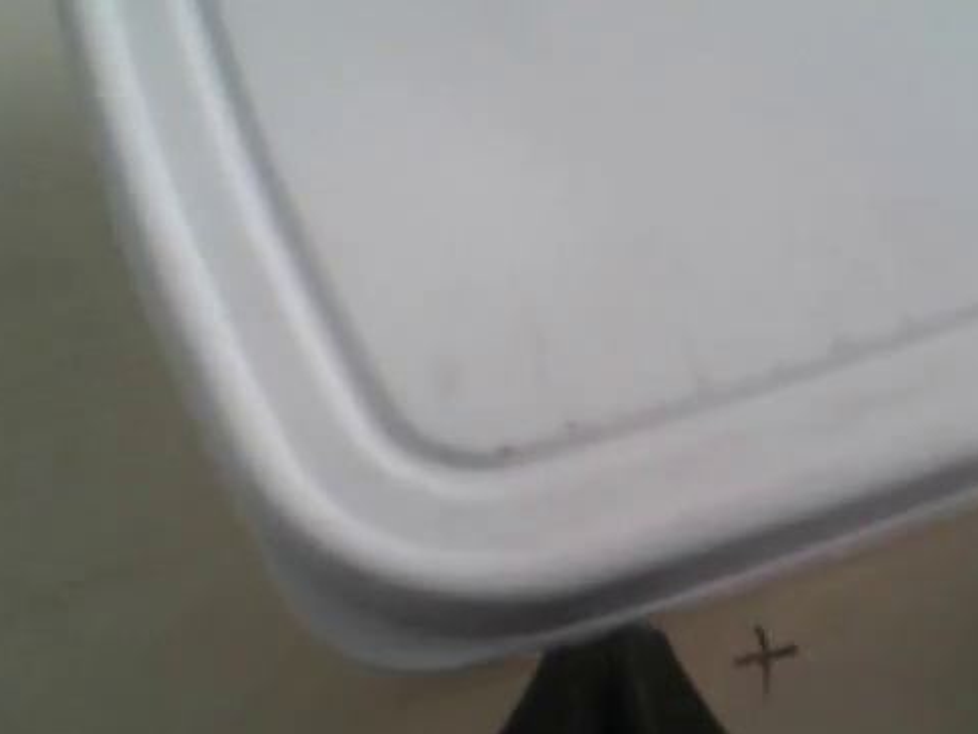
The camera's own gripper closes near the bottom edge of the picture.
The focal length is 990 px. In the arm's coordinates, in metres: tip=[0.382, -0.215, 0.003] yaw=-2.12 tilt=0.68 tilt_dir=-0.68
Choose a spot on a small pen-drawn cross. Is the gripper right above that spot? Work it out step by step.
Small pen-drawn cross: at (767, 654)
Going straight down, the gripper lands at: (590, 713)
Offset right in the image ≈ 0.027 m
Offset up in the image ≈ 0.008 m
Image right, in the arm's axes = (cos(yaw), sin(yaw)) = (cos(-2.12), sin(-2.12)) = (-0.522, -0.853)
Image up, in the arm's axes = (-sin(yaw), cos(yaw)) = (0.853, -0.522)
Move = offset right × image right + offset up × image up = 0.027 × (-0.522, -0.853) + 0.008 × (0.853, -0.522) = (-0.007, -0.027) m
Target = tip + move = (0.382, -0.215) + (-0.007, -0.027) = (0.375, -0.242) m
Distance to move = √((-0.007)² + (-0.027)²) = 0.028 m
Lined up (within 0.02 m)? 0.028 ≥ 0.02, so no
